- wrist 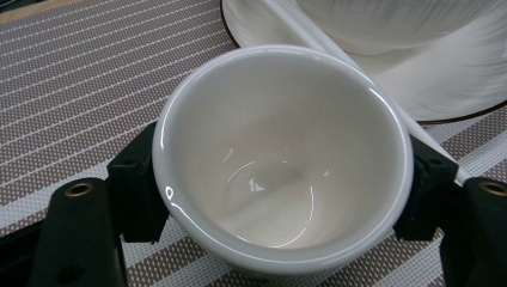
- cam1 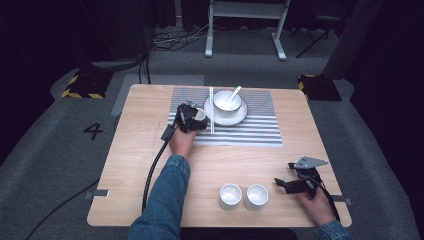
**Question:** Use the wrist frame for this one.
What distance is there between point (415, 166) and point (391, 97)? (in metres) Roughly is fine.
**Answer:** Approx. 0.09 m

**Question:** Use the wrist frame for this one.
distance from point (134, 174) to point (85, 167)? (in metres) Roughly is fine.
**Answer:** Approx. 0.09 m

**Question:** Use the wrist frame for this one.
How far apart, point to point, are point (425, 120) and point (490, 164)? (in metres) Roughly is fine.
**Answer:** Approx. 0.05 m

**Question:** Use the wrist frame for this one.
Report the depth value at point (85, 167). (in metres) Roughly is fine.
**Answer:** Approx. 0.14 m

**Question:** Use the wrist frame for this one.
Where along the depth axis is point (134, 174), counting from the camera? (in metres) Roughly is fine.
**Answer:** Approx. 0.07 m

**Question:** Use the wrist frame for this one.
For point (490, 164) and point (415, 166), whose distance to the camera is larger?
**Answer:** Point (490, 164)

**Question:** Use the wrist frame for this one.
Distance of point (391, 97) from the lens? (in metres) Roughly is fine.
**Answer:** Approx. 0.15 m

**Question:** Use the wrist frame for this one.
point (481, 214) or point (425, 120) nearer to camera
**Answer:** Point (481, 214)

